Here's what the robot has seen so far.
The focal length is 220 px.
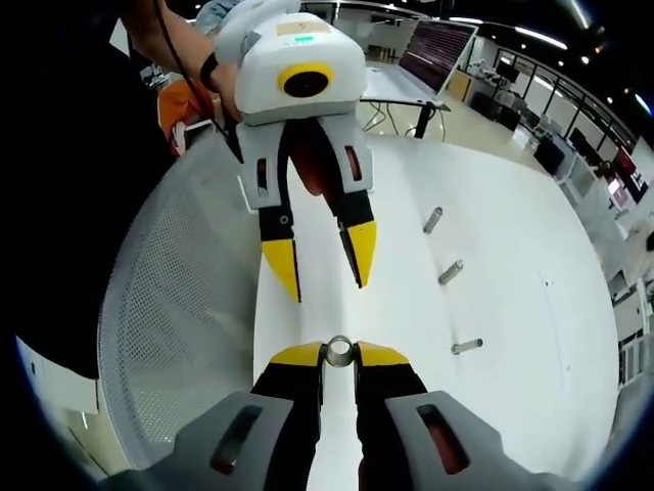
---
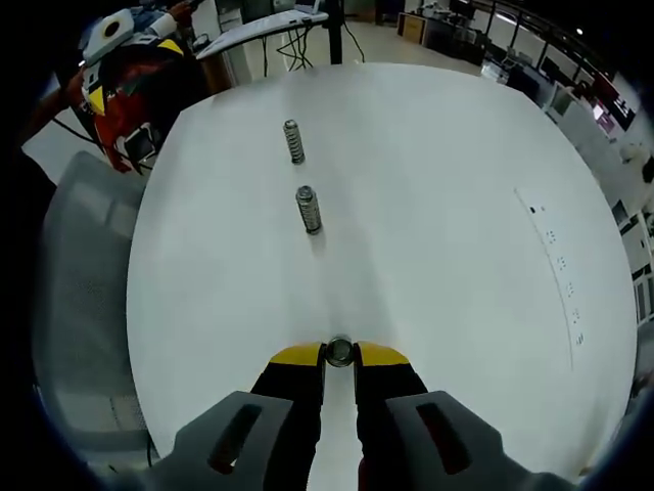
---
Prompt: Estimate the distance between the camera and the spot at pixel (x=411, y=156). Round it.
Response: 24 cm

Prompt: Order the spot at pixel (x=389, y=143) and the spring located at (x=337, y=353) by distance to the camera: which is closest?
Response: The spring located at (x=337, y=353)

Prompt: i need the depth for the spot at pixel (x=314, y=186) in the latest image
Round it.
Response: 23 cm

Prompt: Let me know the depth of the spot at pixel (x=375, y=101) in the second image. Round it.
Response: 30 cm

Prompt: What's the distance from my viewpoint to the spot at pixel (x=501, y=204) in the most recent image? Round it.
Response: 21 cm

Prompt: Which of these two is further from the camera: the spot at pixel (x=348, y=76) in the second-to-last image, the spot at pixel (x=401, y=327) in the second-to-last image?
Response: The spot at pixel (x=401, y=327) in the second-to-last image

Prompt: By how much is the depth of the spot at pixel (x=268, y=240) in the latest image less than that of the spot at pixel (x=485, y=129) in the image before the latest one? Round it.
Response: 247 cm

